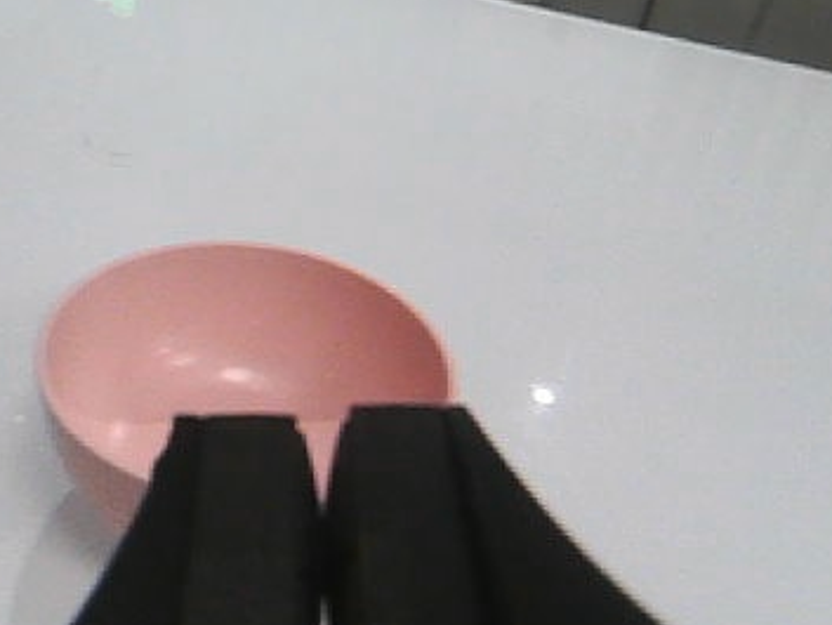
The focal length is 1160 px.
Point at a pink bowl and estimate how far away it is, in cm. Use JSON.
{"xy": [203, 326], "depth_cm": 43.0}
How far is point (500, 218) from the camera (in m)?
0.60
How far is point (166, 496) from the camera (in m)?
0.09
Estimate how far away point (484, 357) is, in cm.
49.0
